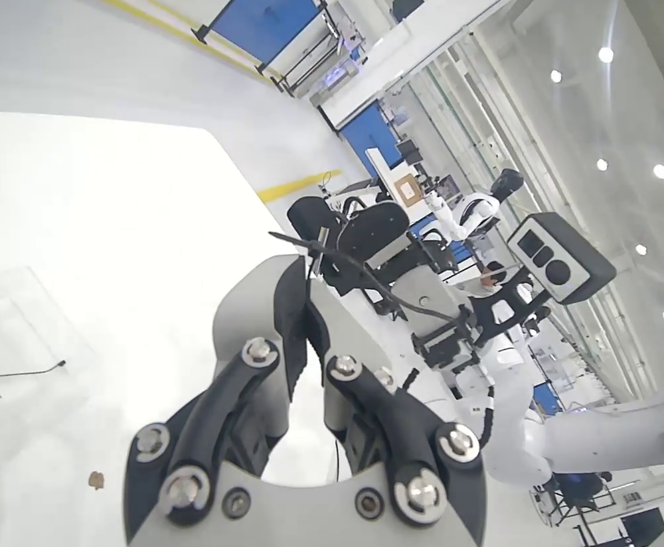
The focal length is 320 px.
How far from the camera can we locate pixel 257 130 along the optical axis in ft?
9.55

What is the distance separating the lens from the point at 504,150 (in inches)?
215.21

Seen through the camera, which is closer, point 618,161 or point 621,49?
point 621,49

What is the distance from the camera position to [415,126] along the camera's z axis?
5.70 m

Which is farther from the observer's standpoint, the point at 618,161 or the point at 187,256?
the point at 618,161

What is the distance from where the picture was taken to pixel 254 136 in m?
2.76

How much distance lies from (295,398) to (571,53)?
6.09 metres

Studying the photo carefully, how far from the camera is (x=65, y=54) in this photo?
50.97 inches

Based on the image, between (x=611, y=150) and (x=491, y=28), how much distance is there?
100.04 inches

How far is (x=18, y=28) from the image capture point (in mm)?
1122

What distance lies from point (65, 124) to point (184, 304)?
27.0cm

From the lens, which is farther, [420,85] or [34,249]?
[420,85]

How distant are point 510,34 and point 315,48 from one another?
3.04 metres

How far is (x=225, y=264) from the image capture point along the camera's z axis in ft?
1.62

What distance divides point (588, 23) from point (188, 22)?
4.87 meters

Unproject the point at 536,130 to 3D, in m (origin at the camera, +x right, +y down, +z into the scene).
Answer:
(3.241, -2.276, 5.205)

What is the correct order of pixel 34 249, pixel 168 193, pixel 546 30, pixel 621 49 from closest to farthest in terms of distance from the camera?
pixel 34 249
pixel 168 193
pixel 621 49
pixel 546 30

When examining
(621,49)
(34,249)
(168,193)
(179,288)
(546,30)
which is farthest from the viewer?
(546,30)

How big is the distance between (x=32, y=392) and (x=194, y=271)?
0.24 metres

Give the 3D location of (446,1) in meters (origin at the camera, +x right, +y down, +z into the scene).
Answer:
(1.462, -3.482, 4.056)

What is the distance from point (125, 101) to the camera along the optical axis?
1512 mm

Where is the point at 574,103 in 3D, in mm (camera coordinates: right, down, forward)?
(3580, -2528, 4793)

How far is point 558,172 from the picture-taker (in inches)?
209.97
